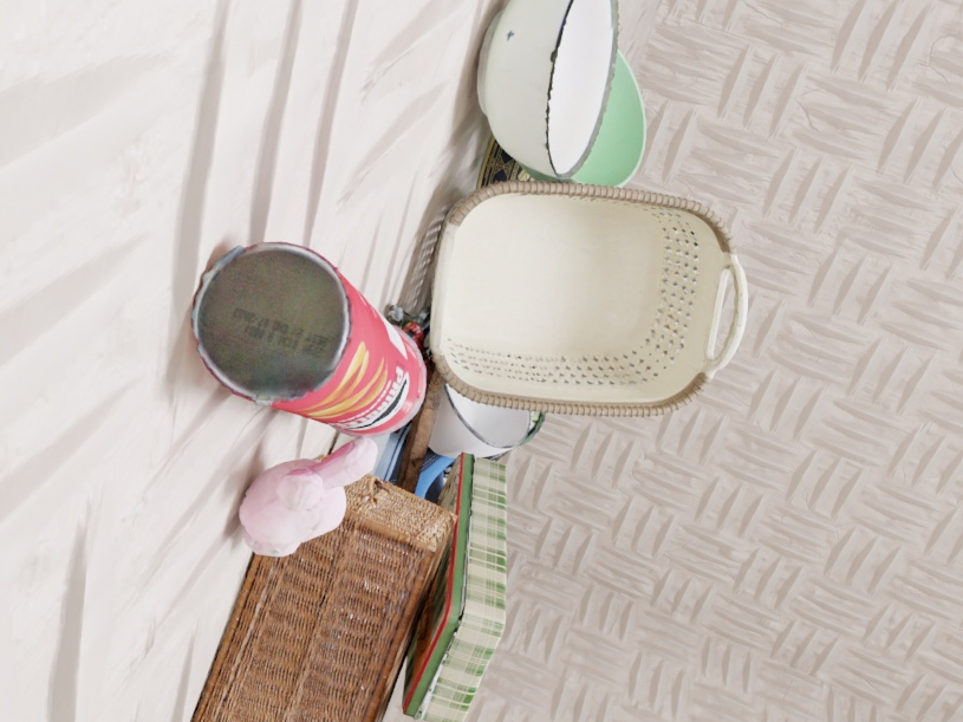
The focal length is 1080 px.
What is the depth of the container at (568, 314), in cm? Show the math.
Endpoints: (430, 302), (748, 302)
Physical size: about 26.1 cm
Size in pixels = 748 - 430 = 318 px
Depth = focal length * physical size / size in pixels = 1080 * 26.1 / 318 = 88.6 cm
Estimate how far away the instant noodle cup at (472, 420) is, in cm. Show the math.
Endpoints: (429, 388), (537, 431)
Physical size: about 12.0 cm
Size in pixels = sqrt((537 - 429)^2 + (431 - 388)^2) = 116 px
Depth = focal length * physical size / size in pixels = 1080 * 12.0 / 116 = 111.7 cm
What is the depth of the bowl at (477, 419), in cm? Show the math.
Endpoints: (428, 395), (537, 430)
Physical size: about 10.5 cm
Size in pixels = sqrt((537 - 428)^2 + (430 - 395)^2) = 114 px
Depth = focal length * physical size / size in pixels = 1080 * 10.5 / 114 = 99.5 cm
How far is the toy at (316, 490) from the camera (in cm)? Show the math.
Endpoints: (239, 521), (378, 451)
Physical size: about 9.0 cm
Size in pixels = sqrt((378 - 239)^2 + (521 - 451)^2) = 156 px
Depth = focal length * physical size / size in pixels = 1080 * 9.0 / 156 = 62.3 cm
